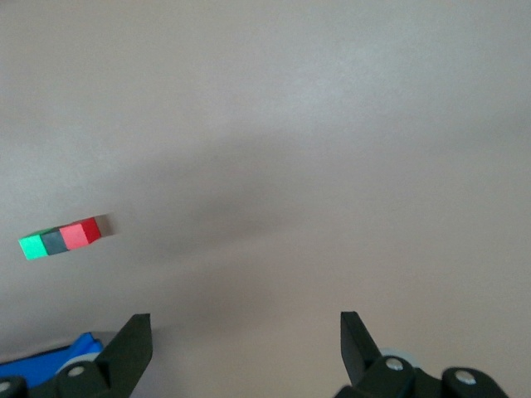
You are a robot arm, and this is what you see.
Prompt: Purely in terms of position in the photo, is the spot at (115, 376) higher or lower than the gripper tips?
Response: lower

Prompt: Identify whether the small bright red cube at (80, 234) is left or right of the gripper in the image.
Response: left

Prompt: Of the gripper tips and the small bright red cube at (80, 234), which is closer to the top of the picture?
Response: the small bright red cube at (80, 234)

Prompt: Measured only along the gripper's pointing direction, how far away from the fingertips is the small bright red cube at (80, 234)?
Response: 31.3 cm

